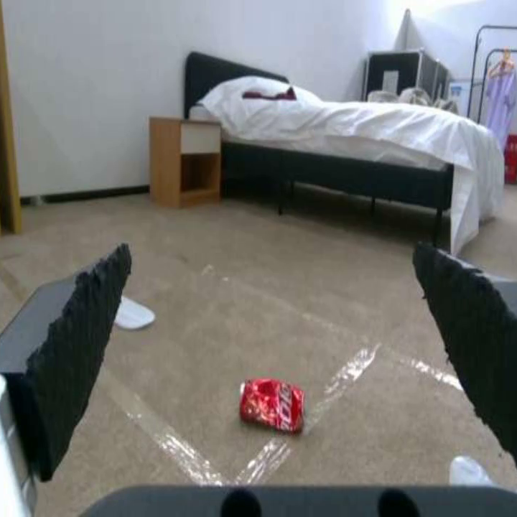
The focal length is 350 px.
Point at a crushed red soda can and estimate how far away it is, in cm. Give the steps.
Position in the image: (271, 403)
Edge pixels: (240, 395), (304, 412)
Span in pixels = sqrt((304 - 240)^2 + (412 - 395)^2) = 66 px
True span: about 13.0 cm
Depth = focal length * true span / span in pixels = 350 * 13.0 / 66 = 68.9 cm
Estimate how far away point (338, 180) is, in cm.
209.6
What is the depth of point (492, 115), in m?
3.743
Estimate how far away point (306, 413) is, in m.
0.742
